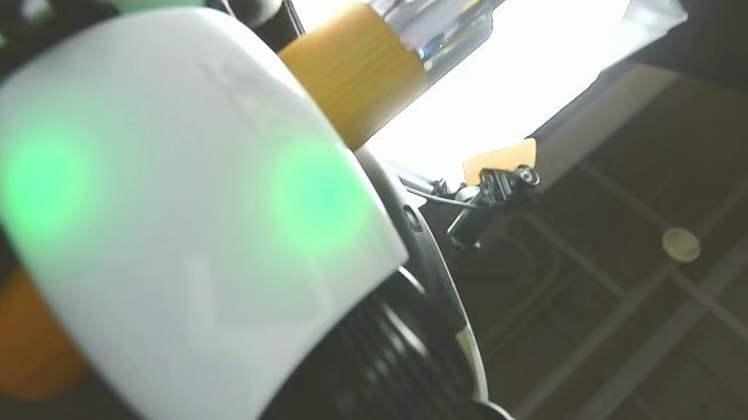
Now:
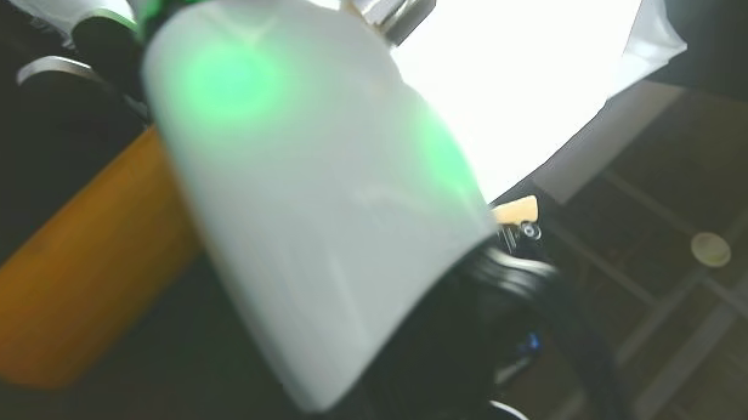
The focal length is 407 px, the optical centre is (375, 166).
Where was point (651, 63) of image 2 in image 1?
[650, 33]
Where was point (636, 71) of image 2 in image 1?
[634, 40]
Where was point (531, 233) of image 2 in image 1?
[528, 178]
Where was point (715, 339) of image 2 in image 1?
[679, 331]
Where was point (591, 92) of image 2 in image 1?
[587, 60]
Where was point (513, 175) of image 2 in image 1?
[499, 145]
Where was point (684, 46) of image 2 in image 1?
[684, 17]
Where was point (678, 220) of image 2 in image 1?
[651, 215]
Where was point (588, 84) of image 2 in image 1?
[584, 49]
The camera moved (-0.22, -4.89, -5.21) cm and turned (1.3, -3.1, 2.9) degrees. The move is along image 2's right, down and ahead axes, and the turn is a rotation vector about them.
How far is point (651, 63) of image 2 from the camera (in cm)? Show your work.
Match in image 1: (650, 33)
Lens distortion: too large to triangulate
Depth ≈ 66.4 cm
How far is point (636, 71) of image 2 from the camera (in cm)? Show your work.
Match in image 1: (634, 40)
Lens distortion: too large to triangulate
Depth ≈ 67.7 cm
